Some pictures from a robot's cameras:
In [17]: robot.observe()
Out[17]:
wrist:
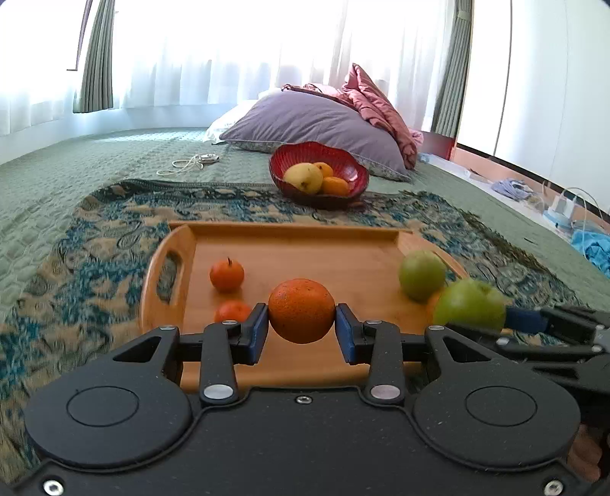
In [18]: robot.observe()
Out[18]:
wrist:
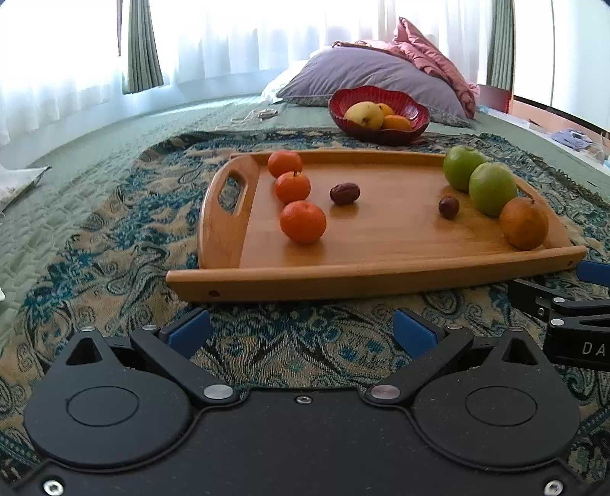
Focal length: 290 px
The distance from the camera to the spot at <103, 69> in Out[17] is 102.2 cm.
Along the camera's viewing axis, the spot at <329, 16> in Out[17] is 124.1 cm out.
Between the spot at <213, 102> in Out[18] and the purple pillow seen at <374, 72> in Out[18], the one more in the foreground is the purple pillow seen at <374, 72> in Out[18].
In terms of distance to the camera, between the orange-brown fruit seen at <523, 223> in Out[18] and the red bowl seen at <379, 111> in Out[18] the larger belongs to the red bowl.
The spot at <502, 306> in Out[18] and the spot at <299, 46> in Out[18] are 160.5 cm apart.
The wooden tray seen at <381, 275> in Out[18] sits 16.8 cm from the camera.
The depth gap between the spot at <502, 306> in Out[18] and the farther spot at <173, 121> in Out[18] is 72.4 cm.
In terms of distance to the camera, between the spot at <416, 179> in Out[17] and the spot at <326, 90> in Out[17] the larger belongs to the spot at <326, 90> in Out[17].
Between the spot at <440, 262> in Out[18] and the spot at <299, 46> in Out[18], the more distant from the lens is the spot at <299, 46> in Out[18].
